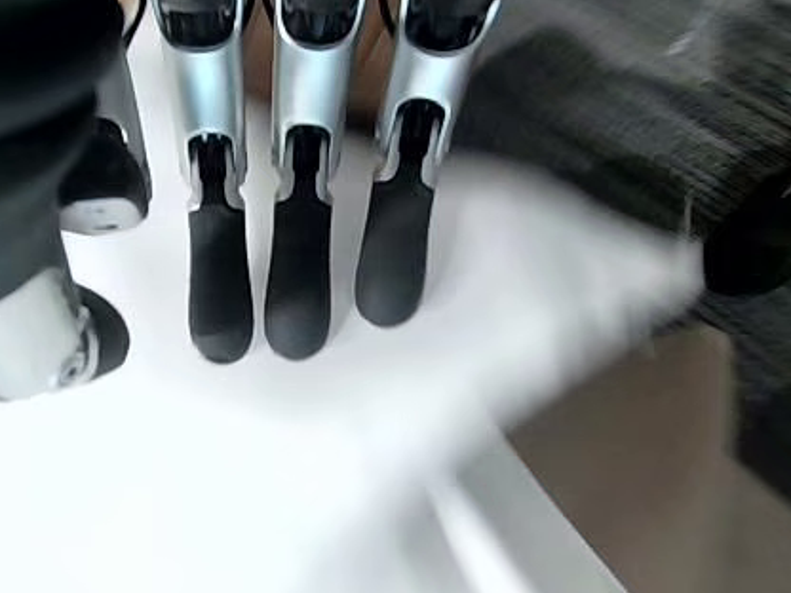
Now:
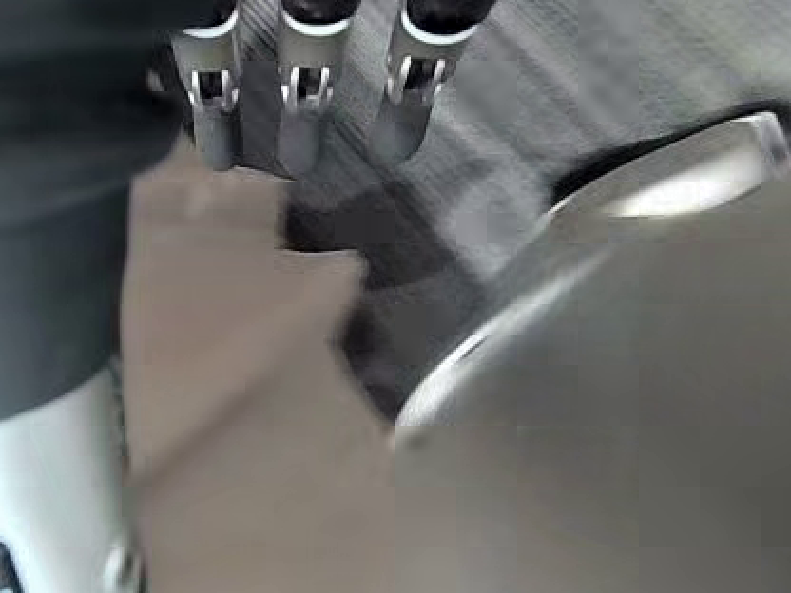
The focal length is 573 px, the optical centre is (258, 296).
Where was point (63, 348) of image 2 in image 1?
on the gripper
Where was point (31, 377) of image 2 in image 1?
on the gripper
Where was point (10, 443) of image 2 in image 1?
on the gripper
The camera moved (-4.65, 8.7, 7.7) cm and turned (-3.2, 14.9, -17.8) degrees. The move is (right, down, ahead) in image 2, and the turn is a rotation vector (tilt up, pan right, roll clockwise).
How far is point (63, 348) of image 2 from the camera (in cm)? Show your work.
Same point in image 1: it moves with the camera, so can't triangulate
Depth ≈ 6.7 cm
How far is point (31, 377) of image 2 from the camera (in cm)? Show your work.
Same point in image 1: it moves with the camera, so can't triangulate
Depth ≈ 6.6 cm
